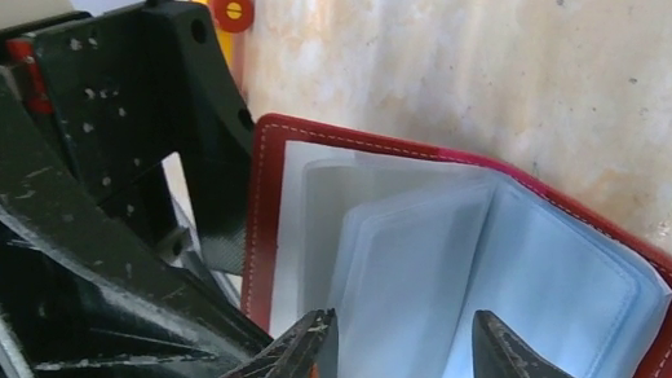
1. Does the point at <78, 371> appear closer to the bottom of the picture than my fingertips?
Yes.
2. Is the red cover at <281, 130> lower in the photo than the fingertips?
No.
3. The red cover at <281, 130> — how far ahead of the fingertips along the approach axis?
0.060 m.
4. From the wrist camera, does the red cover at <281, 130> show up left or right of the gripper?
Left.
